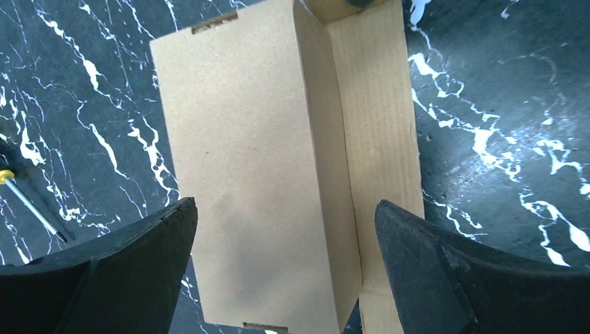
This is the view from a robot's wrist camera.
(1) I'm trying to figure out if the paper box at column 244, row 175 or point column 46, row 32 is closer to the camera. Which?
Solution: The paper box at column 244, row 175
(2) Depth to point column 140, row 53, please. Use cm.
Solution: 24.4 cm
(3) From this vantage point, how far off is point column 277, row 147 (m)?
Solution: 0.155 m
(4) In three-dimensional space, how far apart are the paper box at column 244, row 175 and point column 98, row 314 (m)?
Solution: 0.100 m
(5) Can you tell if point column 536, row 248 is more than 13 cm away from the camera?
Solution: Yes
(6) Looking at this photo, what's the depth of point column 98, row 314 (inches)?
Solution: 2.9 in
